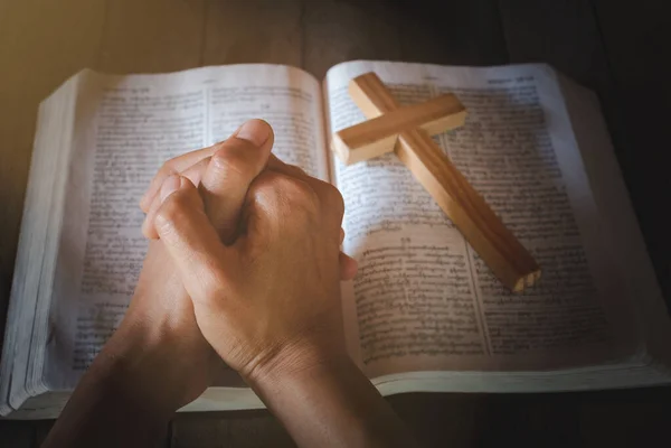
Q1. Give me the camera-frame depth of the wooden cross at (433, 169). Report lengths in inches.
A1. 18.9 inches

